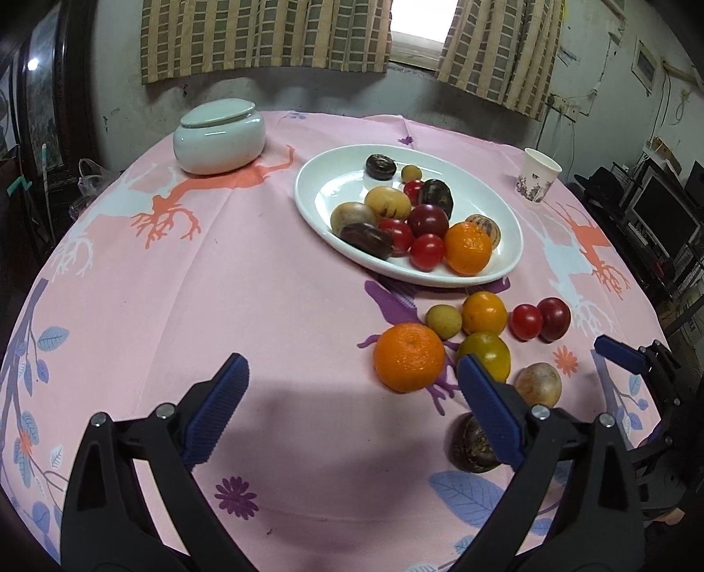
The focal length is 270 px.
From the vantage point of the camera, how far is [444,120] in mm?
886

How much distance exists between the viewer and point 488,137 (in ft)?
3.026

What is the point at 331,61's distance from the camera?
2.142 ft

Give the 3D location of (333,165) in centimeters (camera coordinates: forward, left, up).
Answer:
(31.4, 2.3, 14.0)

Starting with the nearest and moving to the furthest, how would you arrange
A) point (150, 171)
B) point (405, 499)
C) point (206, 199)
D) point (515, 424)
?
point (515, 424) < point (405, 499) < point (206, 199) < point (150, 171)

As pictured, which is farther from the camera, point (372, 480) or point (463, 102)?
point (463, 102)

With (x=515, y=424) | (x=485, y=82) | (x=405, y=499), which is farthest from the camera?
(x=485, y=82)

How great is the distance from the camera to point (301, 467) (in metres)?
0.127

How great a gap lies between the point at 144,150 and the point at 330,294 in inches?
49.36

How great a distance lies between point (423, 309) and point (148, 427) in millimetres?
199

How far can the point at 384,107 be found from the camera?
2.815 feet

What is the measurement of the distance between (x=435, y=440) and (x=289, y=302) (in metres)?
0.143

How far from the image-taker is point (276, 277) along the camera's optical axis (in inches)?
8.36

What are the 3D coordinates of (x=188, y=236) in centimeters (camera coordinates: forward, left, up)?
(22.8, 16.0, 4.2)

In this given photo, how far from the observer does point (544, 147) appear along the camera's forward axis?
0.890m

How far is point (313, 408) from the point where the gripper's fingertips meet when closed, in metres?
0.056

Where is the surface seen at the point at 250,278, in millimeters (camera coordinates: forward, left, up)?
(208, 82, 0)

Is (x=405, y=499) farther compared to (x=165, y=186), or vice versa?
(x=165, y=186)

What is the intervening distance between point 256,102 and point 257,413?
3.402ft

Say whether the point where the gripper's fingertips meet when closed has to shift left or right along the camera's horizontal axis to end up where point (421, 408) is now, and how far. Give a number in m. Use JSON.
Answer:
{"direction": "right", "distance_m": 0.046}

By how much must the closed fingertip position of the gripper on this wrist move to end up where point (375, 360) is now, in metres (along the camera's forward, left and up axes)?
(0.031, -0.015, -0.015)

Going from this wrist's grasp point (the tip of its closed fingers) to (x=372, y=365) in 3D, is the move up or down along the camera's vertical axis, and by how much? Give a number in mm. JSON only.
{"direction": "down", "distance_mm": 24}

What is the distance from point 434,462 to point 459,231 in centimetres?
18.1

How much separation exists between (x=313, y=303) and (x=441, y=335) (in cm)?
9.8

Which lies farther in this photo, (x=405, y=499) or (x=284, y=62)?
(x=284, y=62)

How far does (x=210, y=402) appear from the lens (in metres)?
0.076

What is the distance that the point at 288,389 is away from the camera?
0.520 ft
